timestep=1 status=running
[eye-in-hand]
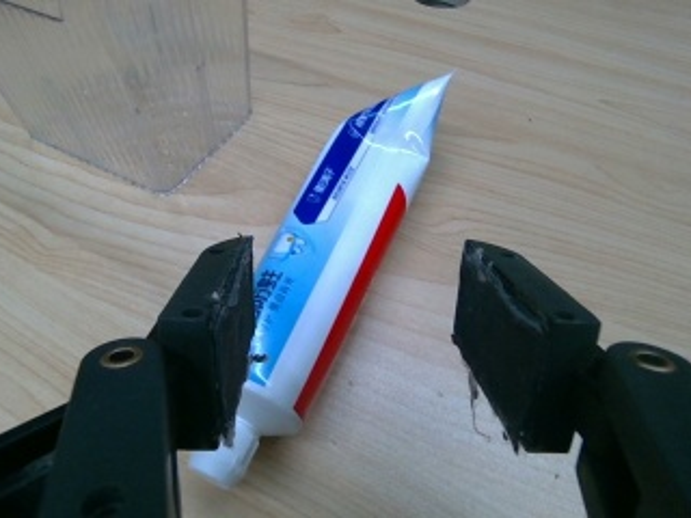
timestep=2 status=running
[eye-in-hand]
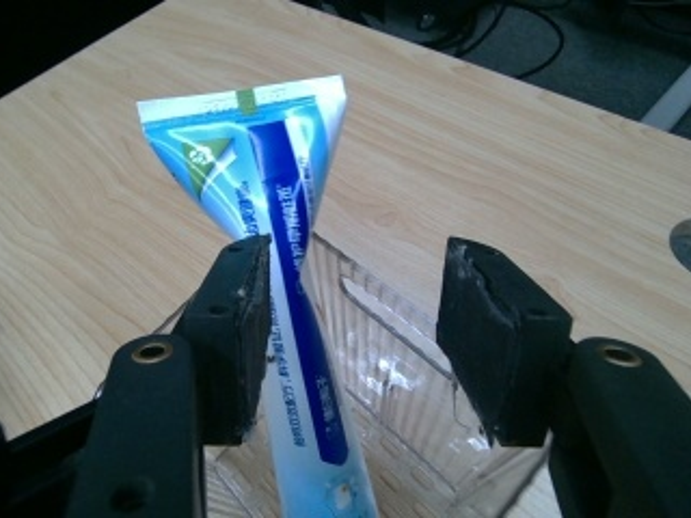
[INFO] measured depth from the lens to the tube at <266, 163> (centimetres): 13
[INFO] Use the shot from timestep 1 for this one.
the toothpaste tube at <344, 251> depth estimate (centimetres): 17
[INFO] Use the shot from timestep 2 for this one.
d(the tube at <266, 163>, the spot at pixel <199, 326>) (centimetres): 7
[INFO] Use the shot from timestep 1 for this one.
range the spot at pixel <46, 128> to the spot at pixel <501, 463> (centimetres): 25
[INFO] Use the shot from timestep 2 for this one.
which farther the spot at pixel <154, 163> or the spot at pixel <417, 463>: spot at pixel <154, 163>
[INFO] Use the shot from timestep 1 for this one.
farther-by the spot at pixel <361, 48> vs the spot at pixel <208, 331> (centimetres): 24
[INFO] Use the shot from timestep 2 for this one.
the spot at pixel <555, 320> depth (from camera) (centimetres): 7
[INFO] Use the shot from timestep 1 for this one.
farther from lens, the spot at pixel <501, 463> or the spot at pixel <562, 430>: spot at pixel <501, 463>
